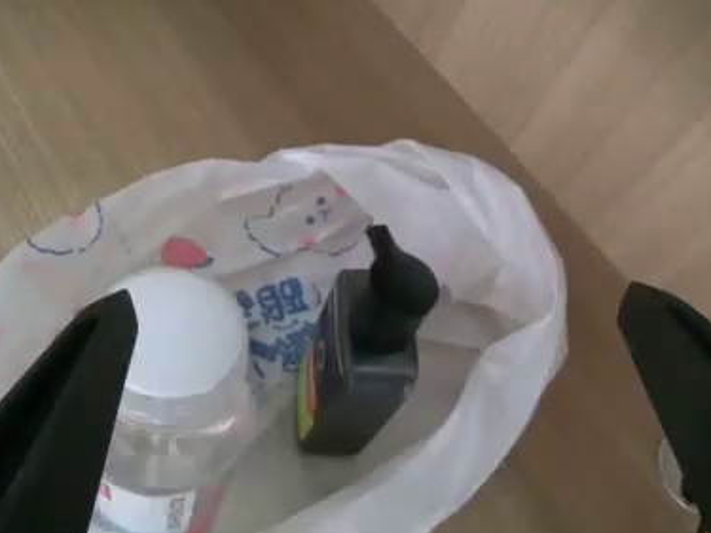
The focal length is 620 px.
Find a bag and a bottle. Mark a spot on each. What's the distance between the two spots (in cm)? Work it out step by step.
Bag: pixel (249, 220), depth ≈ 38.6 cm
Bottle: pixel (359, 359), depth ≈ 27.6 cm
Gap in the image plane ≈ 10.4 cm
Depth gap = 38.6 - 27.6 = 11.0 cm
Straight-line distance = √(gap in the image plane² + depth gap²) = √(10.4² + 11.0²) = 15.1 cm
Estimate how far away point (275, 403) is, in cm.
36.5
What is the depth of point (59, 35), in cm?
46.3
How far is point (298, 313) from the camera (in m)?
0.390
